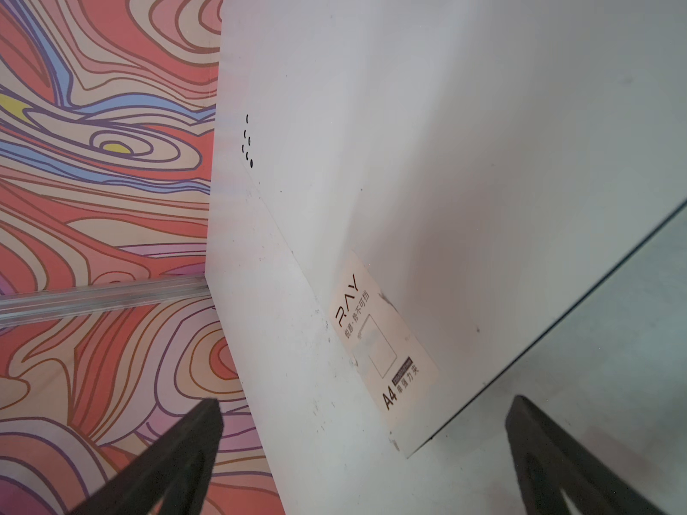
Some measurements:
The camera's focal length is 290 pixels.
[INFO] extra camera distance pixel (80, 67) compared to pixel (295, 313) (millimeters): 118
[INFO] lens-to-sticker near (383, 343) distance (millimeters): 185
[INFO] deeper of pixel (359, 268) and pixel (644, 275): pixel (359, 268)
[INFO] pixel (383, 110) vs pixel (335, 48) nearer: pixel (383, 110)
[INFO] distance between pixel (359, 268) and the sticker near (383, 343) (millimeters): 49
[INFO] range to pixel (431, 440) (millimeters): 161
